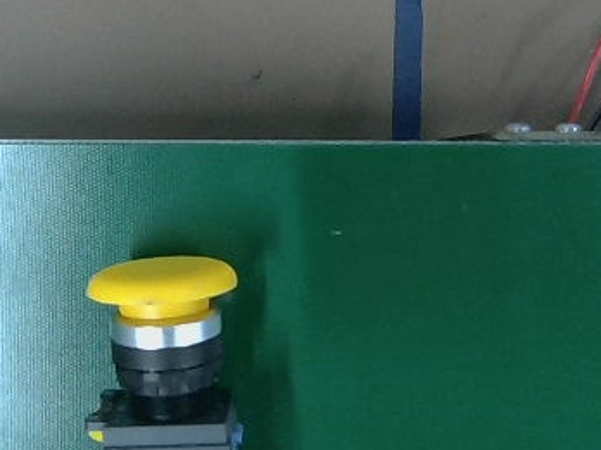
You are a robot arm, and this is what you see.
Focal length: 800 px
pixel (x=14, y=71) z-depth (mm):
293
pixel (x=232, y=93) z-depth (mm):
295
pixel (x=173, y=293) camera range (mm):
206
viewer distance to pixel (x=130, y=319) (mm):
209
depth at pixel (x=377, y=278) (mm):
232
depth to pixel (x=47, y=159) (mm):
228
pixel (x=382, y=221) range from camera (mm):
231
